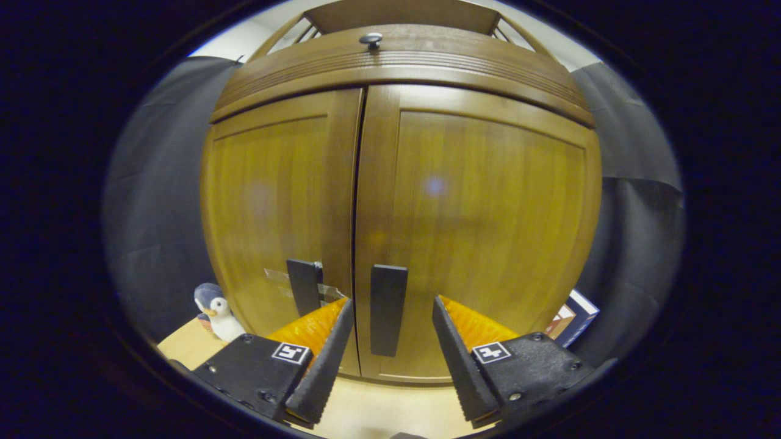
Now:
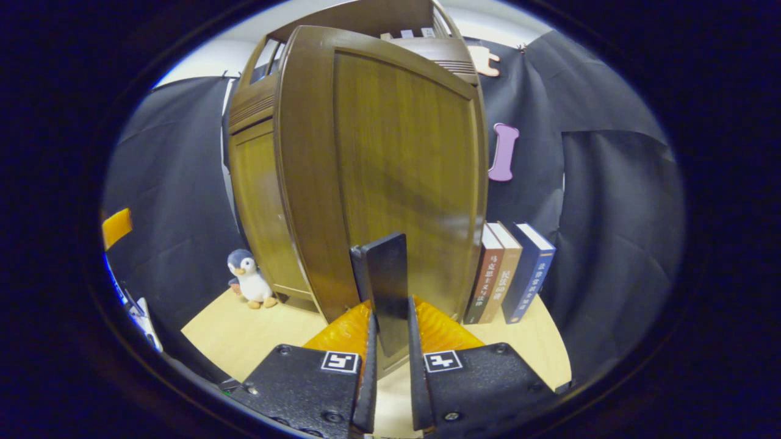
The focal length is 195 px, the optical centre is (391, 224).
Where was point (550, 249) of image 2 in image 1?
[595, 312]
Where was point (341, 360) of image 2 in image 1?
on the gripper
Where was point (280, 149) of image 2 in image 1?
moved
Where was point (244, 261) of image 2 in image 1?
[214, 301]
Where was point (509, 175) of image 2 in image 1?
hidden
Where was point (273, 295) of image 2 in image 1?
hidden
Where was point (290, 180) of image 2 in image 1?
moved
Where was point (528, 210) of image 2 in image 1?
hidden
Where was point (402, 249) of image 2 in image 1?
moved
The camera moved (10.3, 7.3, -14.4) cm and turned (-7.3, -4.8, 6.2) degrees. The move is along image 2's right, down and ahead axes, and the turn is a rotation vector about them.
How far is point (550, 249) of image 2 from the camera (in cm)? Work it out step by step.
Match in image 1: (595, 312)
Lens distortion: too large to triangulate
Estimated depth ≈ 30.1 cm
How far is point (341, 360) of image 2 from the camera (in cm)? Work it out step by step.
Match in image 1: it moves with the camera, so can't triangulate
Estimated depth ≈ 6.1 cm
